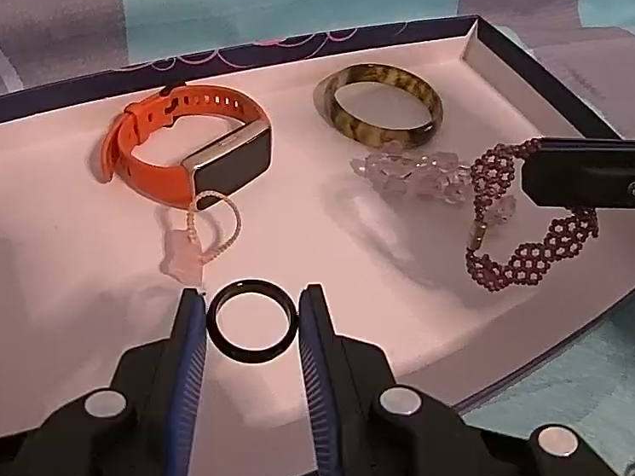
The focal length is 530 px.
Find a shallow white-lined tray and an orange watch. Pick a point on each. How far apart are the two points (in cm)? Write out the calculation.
Shallow white-lined tray: pixel (57, 252), depth ~ 19.2 cm
Orange watch: pixel (228, 164), depth ~ 20.6 cm
Gap across the image ~ 7.4 cm
Depth gap = 20.6 - 19.2 = 1.4 cm
Total distance = sqrt(gap across the image**2 + depth gap**2) = sqrt(7.4**2 + 1.4**2) = 7.5 cm
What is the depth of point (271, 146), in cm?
22.2
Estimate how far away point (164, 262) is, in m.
0.190
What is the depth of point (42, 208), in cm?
20.7
